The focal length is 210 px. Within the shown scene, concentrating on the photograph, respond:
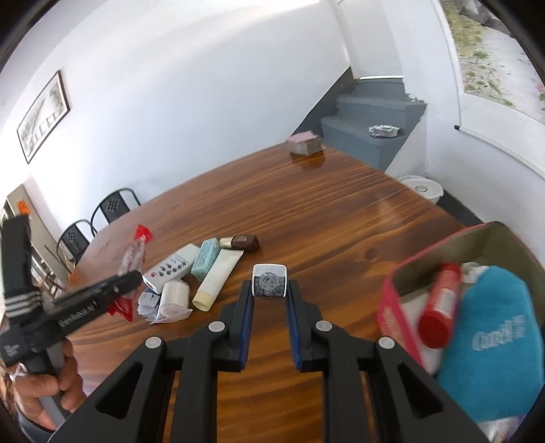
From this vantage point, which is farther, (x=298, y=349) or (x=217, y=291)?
(x=217, y=291)

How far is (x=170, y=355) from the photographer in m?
0.06

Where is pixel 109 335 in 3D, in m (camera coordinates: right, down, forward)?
(-0.263, 0.169, 0.240)

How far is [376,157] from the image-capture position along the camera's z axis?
107.1cm

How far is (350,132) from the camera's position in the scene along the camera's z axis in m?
1.26

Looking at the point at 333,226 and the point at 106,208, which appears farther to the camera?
the point at 106,208

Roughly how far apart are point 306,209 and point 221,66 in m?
1.69

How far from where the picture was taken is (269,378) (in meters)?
0.16

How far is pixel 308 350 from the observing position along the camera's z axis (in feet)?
0.23

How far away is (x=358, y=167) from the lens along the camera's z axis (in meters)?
0.41

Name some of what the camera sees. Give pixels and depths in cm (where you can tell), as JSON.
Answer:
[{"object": "pink box", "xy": [388, 315], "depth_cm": 13.3}, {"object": "bagged white roll", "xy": [173, 296], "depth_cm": 23.2}, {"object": "white remote", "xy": [170, 268], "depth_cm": 27.5}, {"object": "red tube", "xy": [441, 303], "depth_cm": 10.3}, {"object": "teal box", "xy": [205, 259], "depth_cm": 28.0}, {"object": "blue pouch", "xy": [490, 341]}]

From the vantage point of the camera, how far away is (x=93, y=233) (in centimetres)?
152.1

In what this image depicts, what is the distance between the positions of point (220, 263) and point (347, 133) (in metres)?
1.43

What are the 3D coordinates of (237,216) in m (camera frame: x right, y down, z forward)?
(-0.058, -0.031, 0.394)

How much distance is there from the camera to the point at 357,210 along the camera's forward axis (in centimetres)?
30.2

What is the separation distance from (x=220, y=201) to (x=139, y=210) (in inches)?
16.68

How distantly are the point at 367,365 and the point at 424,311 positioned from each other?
3.21 inches

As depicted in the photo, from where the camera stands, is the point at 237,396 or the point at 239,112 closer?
the point at 237,396
